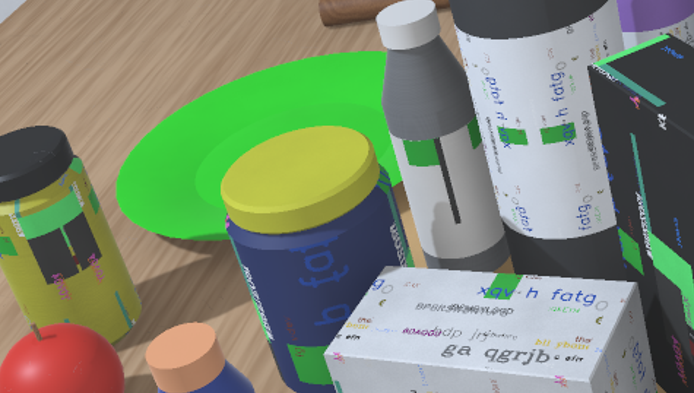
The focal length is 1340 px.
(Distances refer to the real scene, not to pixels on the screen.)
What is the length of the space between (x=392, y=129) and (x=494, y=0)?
11.2 centimetres

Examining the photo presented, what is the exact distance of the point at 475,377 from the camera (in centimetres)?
54.3

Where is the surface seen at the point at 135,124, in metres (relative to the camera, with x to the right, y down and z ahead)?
(-0.158, -0.053, 1.001)

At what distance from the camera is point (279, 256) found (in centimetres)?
60.9

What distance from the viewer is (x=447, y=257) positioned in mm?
711

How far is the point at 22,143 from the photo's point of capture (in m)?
0.719

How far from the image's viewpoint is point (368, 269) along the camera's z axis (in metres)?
0.619

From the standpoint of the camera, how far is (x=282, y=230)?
604 millimetres

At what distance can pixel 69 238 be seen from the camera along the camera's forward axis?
712mm

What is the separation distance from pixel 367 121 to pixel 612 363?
1.273 feet

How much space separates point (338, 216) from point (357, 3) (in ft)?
1.507

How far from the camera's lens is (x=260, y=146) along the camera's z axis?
2.145 ft

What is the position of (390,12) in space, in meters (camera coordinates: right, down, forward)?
(0.022, -0.092, 0.668)

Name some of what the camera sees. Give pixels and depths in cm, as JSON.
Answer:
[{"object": "box", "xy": [498, 380], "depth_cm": 53.8}, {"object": "bottle", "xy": [439, 143], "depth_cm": 67.4}]
